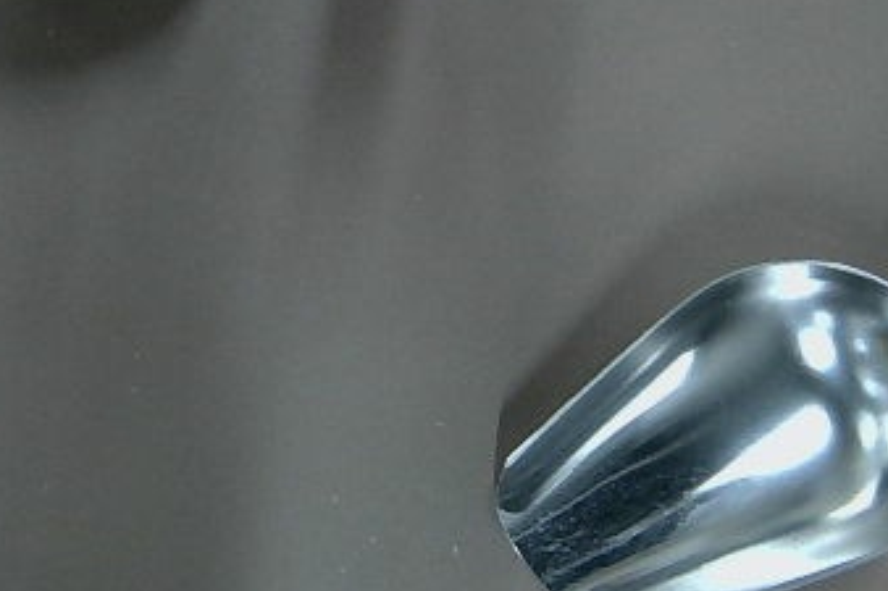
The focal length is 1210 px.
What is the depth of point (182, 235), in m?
0.416
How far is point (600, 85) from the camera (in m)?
0.415
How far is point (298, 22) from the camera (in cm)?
41.8
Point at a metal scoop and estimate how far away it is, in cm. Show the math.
Position in the image: (781, 432)
Endpoints: (793, 265), (887, 546)
Size in pixels = sqrt((887 - 793)^2 + (546 - 265)^2) = 296 px
Real size: about 9.1 cm
Distance = focal length * real size / size in pixels = 1210 * 9.1 / 296 = 37.2 cm
